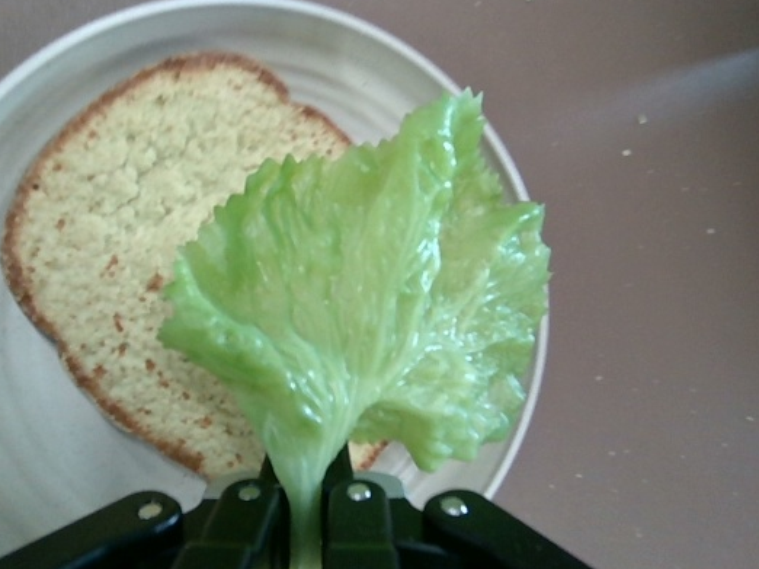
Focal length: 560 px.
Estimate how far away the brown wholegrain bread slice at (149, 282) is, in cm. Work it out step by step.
True span ~ 11.1 cm
Opposite edges: (111, 419), (213, 55)
Span in the image = sqrt((213 - 111)**2 + (419 - 55)**2) = 378 px
Depth = focal length * true span / span in the image = 560 * 11.1 / 378 = 16.4 cm
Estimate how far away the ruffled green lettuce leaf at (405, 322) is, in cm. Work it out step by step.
True span ~ 8.3 cm
Opposite edges: (239, 403), (548, 254)
Span in the image = sqrt((548 - 239)**2 + (403 - 254)**2) = 343 px
Depth = focal length * true span / span in the image = 560 * 8.3 / 343 = 13.6 cm
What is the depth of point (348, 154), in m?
0.130
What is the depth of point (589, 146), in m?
0.248
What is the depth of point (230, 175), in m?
0.169
